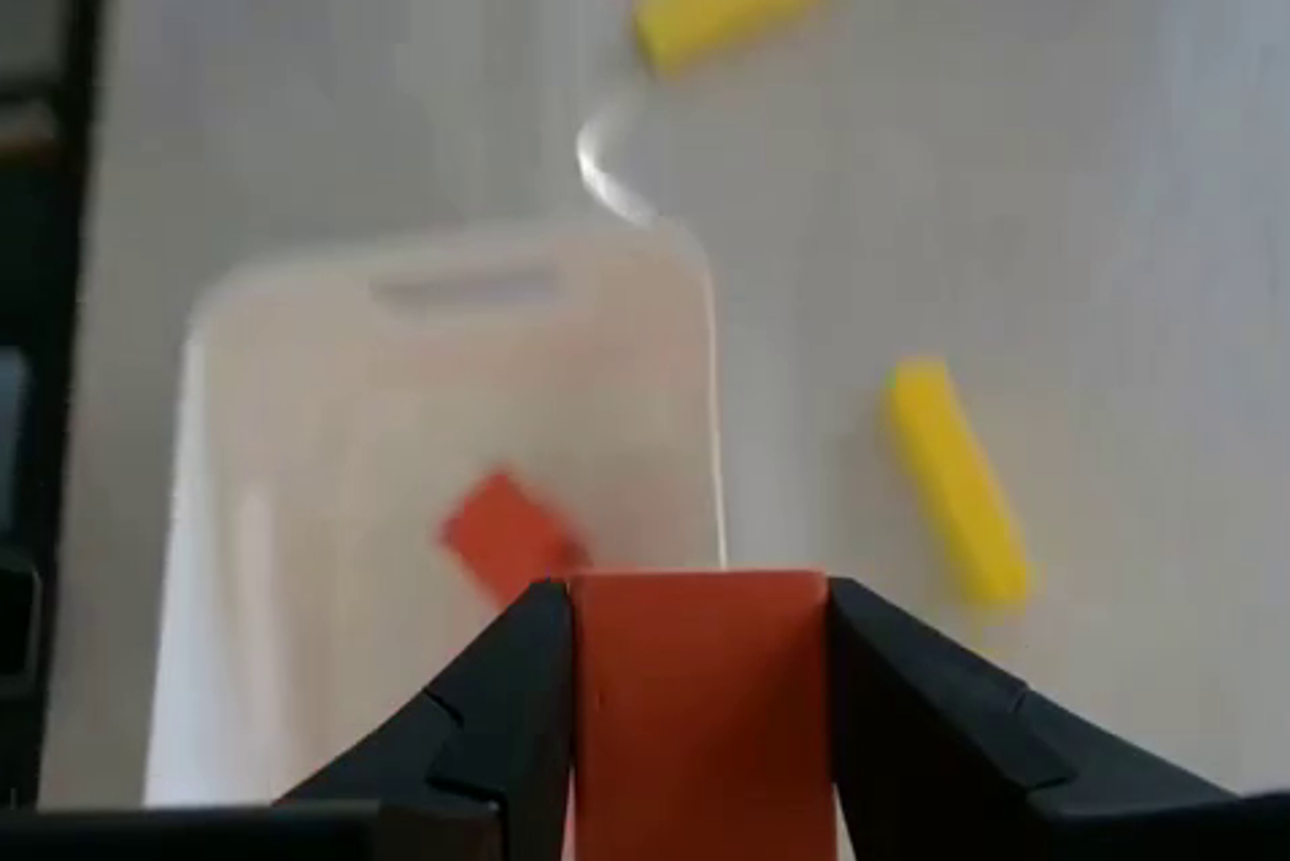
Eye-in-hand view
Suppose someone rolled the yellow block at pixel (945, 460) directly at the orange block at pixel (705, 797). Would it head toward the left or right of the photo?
Left
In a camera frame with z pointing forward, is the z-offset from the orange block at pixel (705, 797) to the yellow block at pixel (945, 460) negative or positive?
Positive
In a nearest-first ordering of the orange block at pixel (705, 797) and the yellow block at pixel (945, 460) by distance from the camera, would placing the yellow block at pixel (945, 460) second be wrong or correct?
Correct
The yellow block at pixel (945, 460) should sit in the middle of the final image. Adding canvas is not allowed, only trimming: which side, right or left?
Left
